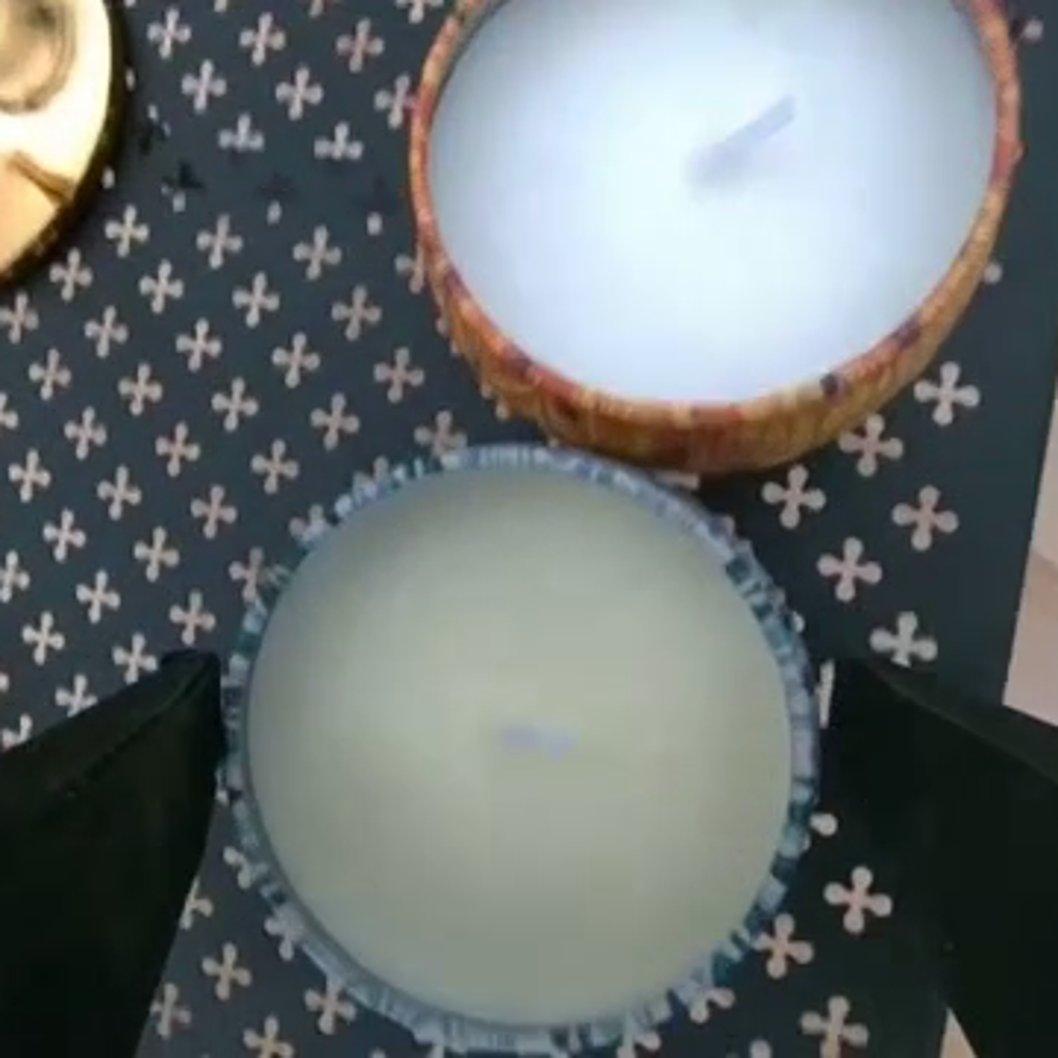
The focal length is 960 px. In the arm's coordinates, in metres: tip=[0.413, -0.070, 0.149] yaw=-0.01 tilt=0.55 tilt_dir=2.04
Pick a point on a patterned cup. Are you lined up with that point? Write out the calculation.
Patterned cup: at (515, 733)
Going straight down, the gripper lands at: (539, 705)
Offset right in the picture ≈ 0.000 m
Offset up in the picture ≈ -0.002 m
Picture right, in the arm's axes = (cos(yaw), sin(yaw)) = (cos(-0.01), sin(-0.01)) = (1.000, -0.010)
Picture up, in the arm's axes = (-sin(yaw), cos(yaw)) = (0.010, 1.000)
Move = offset right * picture right + offset up * picture up = 0.000 * (1.000, -0.010) + (-0.002) * (0.010, 1.000) = (0.000, -0.002) m
Target = tip + move = (0.413, -0.070) + (0.000, -0.002) = (0.413, -0.072) m
Distance to move = sqrt(0.000^2 + (-0.002)^2) = 0.002 m
Lined up (within 0.02 m)? 0.002 < 0.02, so yes
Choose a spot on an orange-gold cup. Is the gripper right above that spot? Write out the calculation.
Orange-gold cup: at (709, 204)
Going straight down, the gripper lands at: (539, 705)
Offset right in the picture ≈ 0.021 m
Offset up in the picture ≈ 0.050 m
Picture right, in the arm's axes = (cos(yaw), sin(yaw)) = (cos(-0.01), sin(-0.01)) = (1.000, -0.010)
Picture up, in the arm's axes = (-sin(yaw), cos(yaw)) = (0.010, 1.000)
Move = offset right * picture right + offset up * picture up = 0.021 * (1.000, -0.010) + 0.050 * (0.010, 1.000) = (0.022, 0.050) m
Target = tip + move = (0.413, -0.070) + (0.022, 0.050) = (0.435, -0.020) m
Distance to move = sqrt(0.022^2 + 0.050^2) = 0.055 m
Lined up (within 0.02 m)? 0.055 >= 0.02, so no
